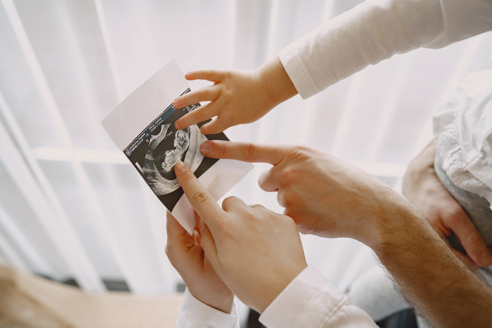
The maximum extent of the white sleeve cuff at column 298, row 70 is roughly 6.0 cm.
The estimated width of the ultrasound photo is 11.5 cm.
